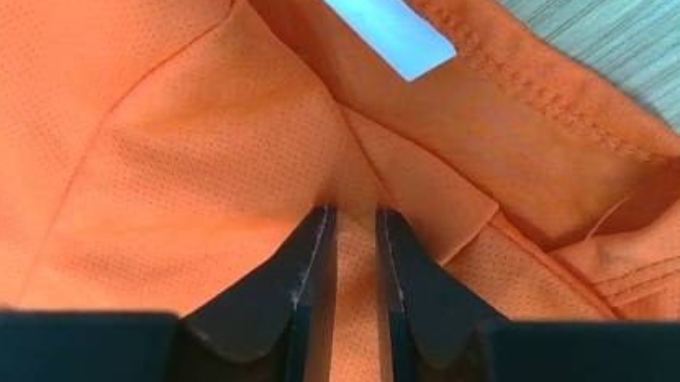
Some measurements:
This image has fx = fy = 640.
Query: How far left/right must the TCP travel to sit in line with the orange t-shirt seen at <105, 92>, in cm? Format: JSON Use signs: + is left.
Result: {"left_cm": 6.3}
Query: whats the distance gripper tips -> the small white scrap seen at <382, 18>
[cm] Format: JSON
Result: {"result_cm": 4.8}
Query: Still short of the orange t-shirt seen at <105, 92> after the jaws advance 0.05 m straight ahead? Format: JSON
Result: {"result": false}
